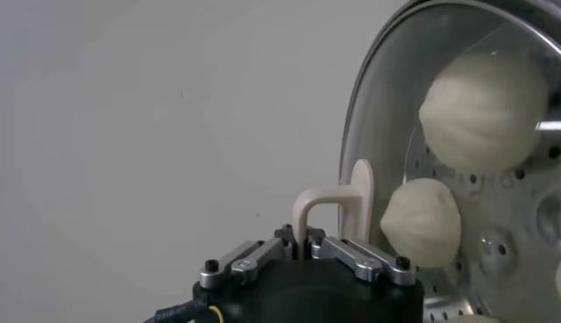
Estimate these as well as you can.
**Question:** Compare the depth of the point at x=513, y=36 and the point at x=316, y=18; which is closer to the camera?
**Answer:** point at x=513, y=36

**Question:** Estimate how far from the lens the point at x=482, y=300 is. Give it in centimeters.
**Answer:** 21

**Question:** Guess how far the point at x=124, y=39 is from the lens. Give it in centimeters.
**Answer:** 51

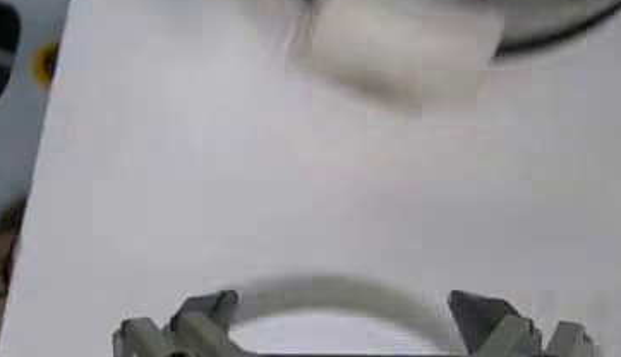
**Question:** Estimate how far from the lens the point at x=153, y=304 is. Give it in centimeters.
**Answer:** 42

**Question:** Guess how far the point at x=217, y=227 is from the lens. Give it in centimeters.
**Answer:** 43

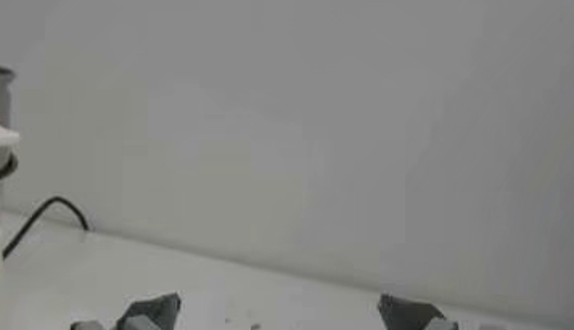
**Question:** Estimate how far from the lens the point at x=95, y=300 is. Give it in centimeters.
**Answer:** 52

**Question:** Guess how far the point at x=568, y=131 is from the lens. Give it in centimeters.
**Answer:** 58

